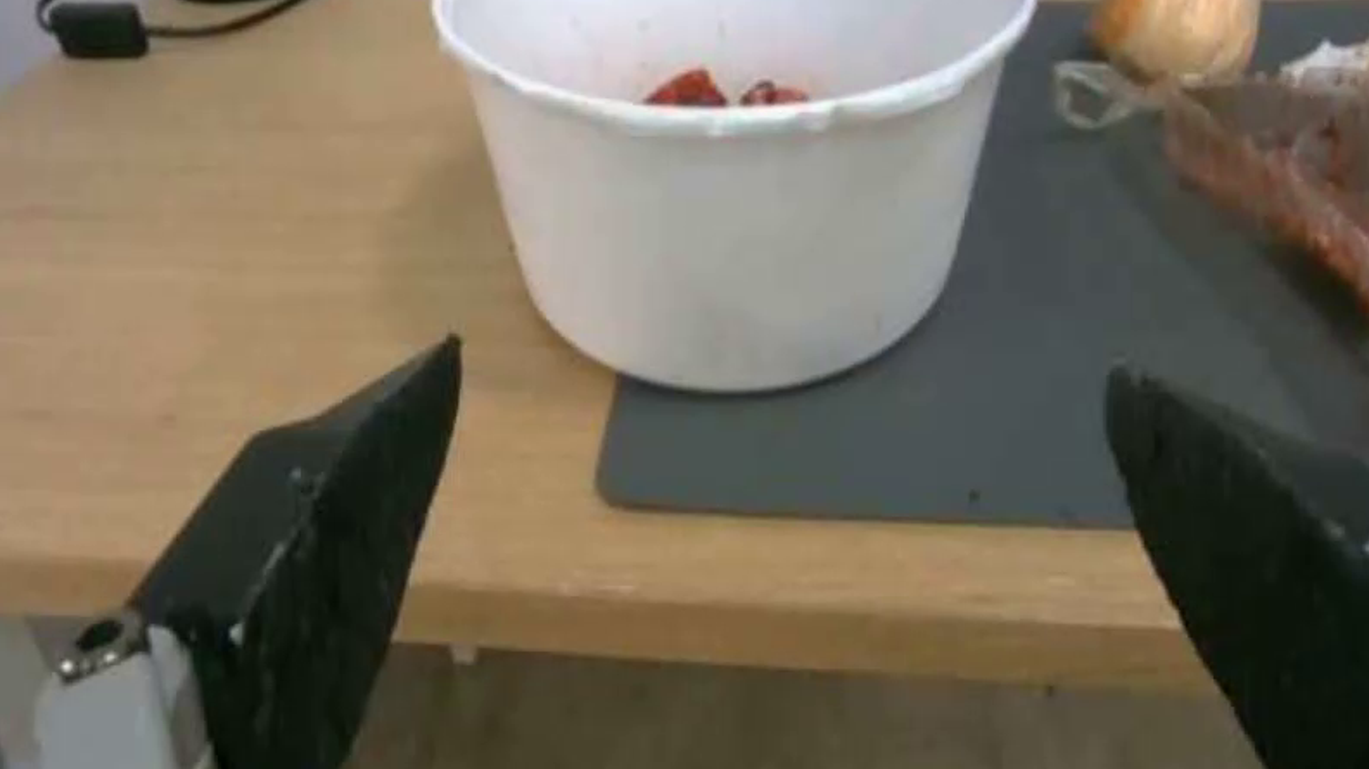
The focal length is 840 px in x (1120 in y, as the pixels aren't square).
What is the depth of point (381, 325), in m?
0.354
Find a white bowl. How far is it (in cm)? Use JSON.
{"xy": [713, 247], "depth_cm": 26.8}
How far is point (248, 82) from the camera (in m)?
0.538
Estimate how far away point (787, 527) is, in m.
0.273
